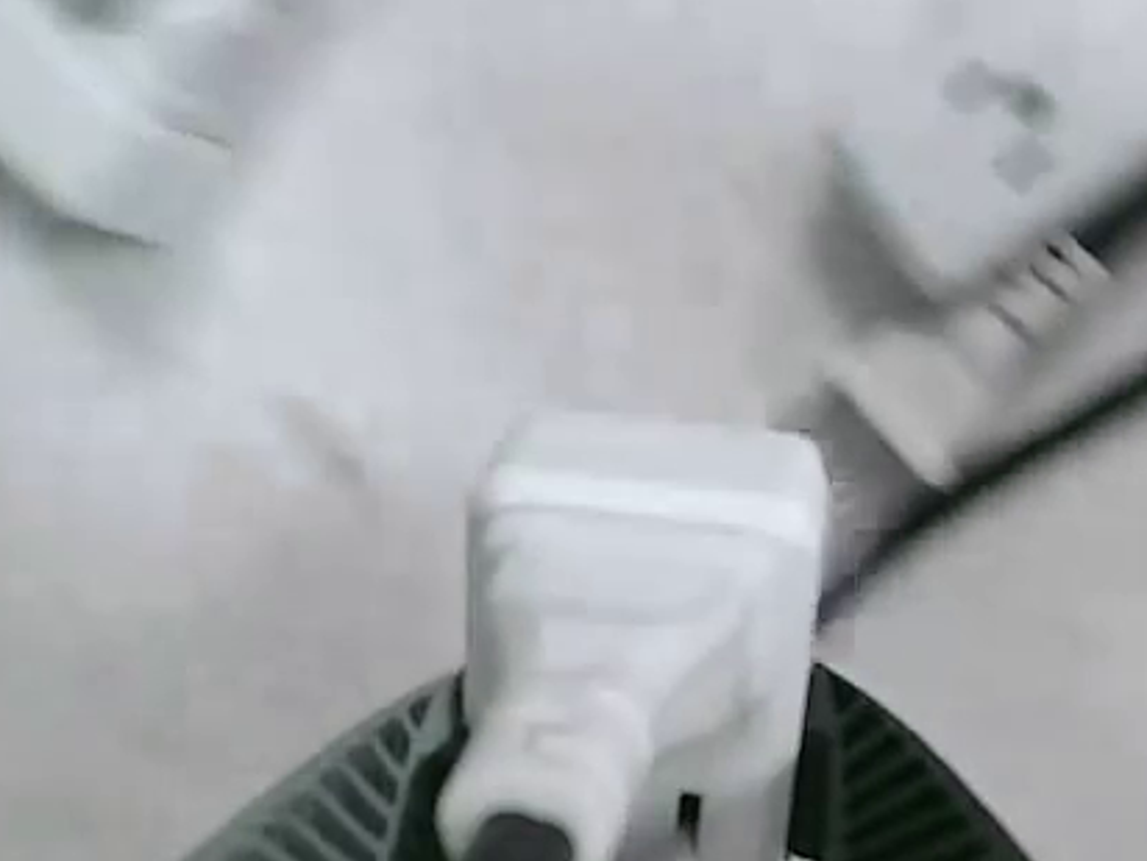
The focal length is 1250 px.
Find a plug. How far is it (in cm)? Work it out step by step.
Pixel: (647, 553)
Edge pixels: (467, 680), (799, 719)
Apparent span = √((799 − 467)² + (719 − 680)²) = 334 px
Real span ≈ 3.0 cm
Distance = focal length × real span ÷ apparent span = 1250 × 3.0 ÷ 334 = 11.2 cm
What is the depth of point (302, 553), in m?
0.214
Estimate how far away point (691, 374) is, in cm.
19.9
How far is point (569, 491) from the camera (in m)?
0.110
